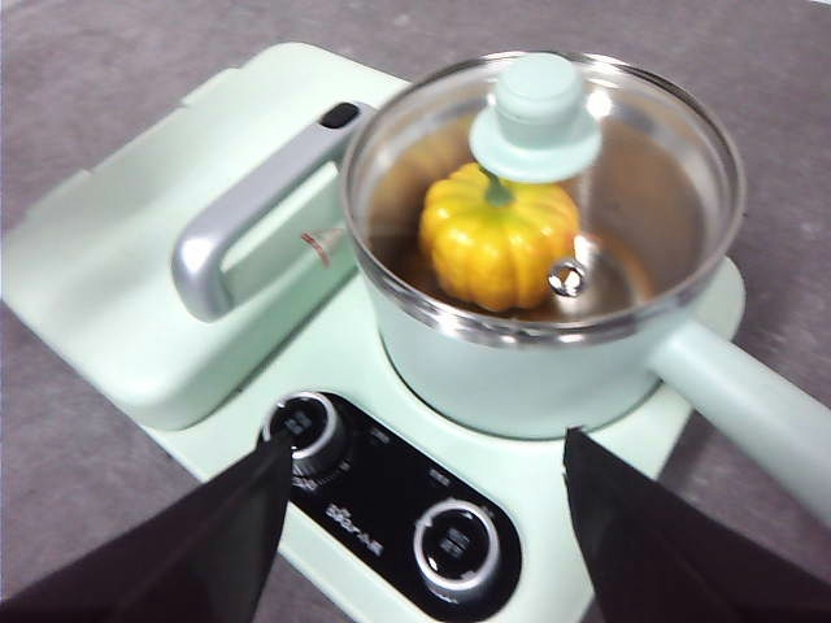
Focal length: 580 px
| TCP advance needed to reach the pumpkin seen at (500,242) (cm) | 16.3 |
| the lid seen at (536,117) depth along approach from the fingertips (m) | 0.109 |
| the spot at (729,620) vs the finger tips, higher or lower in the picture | lower |
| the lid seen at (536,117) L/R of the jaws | right |
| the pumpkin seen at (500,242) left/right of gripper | right |
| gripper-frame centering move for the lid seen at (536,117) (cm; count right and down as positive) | [3.8, -6.1] |
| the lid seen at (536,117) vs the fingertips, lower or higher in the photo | higher |
